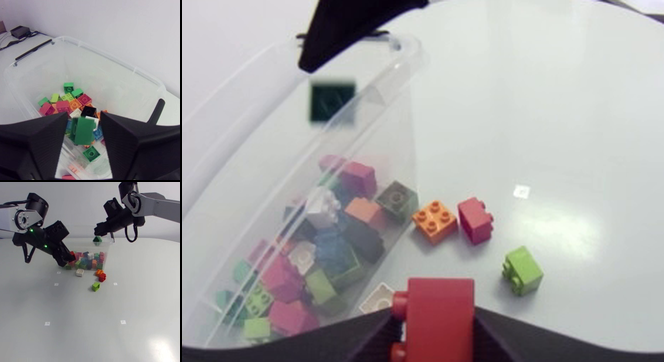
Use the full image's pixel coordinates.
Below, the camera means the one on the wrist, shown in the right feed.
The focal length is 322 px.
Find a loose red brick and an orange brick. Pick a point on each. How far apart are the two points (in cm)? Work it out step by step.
Loose red brick: at (474, 220), depth ≈ 28.5 cm
Orange brick: at (433, 220), depth ≈ 30.1 cm
Gap across the image ≈ 3.7 cm
Depth gap = 30.1 − 28.5 = 1.6 cm
Straight-line distance = √(gap across the image² + depth gap²) = √(3.7² + 1.6²) = 4.0 cm
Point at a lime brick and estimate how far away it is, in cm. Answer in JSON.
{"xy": [523, 269], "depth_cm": 25.3}
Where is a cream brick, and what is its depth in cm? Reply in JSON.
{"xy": [376, 297], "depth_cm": 27.1}
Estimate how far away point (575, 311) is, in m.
0.256
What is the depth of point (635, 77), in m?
0.423
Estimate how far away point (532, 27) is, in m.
0.544
